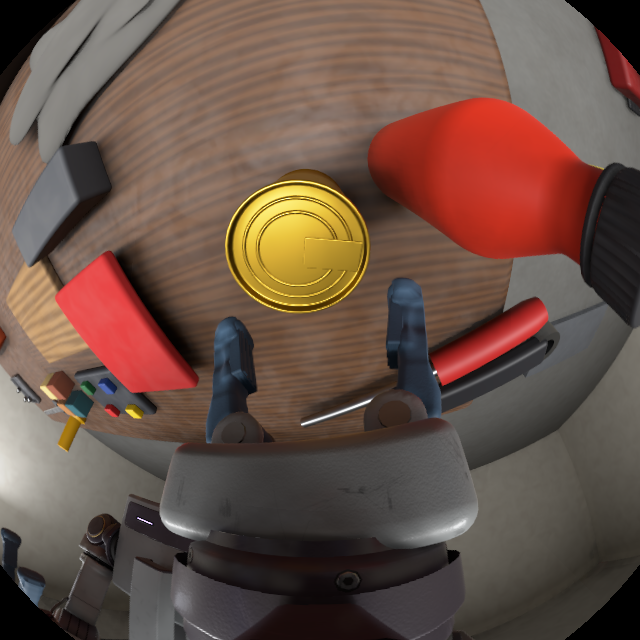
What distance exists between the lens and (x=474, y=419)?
2338 mm

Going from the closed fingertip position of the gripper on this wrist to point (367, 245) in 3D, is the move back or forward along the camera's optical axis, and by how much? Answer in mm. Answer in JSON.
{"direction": "back", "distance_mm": 28}

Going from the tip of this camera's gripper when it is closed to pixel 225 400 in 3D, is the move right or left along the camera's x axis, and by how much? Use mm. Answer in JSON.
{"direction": "left", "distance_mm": 33}

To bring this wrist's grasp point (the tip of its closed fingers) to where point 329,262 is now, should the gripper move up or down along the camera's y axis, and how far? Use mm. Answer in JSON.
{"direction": "up", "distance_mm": 21}

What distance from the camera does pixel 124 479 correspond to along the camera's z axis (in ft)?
12.08

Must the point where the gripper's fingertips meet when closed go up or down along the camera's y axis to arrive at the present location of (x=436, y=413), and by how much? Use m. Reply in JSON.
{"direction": "down", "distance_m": 0.030}

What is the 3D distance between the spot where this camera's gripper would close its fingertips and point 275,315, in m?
0.12

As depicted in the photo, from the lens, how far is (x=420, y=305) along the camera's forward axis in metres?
0.10

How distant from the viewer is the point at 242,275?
0.349 ft

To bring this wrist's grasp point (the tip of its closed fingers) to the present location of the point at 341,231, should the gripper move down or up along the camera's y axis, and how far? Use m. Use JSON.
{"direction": "up", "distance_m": 0.033}

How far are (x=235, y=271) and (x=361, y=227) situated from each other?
0.06 metres

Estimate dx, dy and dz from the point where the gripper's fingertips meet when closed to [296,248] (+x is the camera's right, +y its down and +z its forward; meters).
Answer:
(-0.008, -0.027, -0.024)

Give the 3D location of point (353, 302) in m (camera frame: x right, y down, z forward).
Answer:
(0.032, -0.017, 0.233)

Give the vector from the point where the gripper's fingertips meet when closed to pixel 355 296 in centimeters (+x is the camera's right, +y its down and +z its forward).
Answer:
(3.6, -1.9, 10.5)

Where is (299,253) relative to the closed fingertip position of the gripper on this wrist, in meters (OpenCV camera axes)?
(-0.006, -0.025, -0.022)

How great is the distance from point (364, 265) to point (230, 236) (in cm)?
5.8

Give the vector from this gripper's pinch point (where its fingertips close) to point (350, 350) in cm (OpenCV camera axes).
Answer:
(3.7, 3.8, 15.0)

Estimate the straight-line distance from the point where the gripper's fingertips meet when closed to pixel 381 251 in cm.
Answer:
11.0

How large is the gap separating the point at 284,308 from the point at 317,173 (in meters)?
0.09

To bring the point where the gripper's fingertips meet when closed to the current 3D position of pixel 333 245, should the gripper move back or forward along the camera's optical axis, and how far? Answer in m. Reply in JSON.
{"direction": "back", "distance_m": 0.026}
